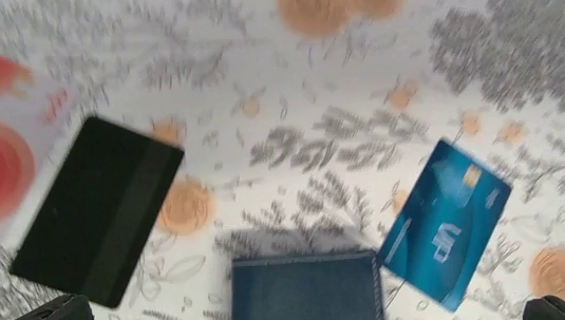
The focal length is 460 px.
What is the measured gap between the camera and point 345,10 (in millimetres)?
277

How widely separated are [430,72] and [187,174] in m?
0.16

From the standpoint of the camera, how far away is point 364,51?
0.27 meters

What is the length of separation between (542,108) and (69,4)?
28.9 cm

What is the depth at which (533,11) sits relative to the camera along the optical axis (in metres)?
0.30

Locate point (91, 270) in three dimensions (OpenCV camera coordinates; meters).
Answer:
(-0.091, 0.053, 0.222)

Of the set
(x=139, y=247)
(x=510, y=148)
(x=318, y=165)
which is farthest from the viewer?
(x=510, y=148)

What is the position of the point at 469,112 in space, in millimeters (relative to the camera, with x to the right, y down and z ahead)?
(115, -29, 276)

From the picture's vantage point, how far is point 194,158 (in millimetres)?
242

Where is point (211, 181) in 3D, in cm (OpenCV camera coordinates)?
(-3.7, 1.1, 24.1)

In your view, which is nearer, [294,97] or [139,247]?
[139,247]

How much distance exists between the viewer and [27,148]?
0.23 m

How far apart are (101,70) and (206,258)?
0.372 ft

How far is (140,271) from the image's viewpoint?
226mm

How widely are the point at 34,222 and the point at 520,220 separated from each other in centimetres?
26.4

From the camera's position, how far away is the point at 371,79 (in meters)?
0.27

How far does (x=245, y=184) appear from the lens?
0.24m

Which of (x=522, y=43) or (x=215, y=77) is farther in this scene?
(x=522, y=43)

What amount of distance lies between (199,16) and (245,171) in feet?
0.31

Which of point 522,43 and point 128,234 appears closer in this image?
point 128,234

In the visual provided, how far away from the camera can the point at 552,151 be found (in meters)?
0.28

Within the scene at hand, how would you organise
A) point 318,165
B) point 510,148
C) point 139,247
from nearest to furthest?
point 139,247 < point 318,165 < point 510,148

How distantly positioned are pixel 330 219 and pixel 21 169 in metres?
0.16
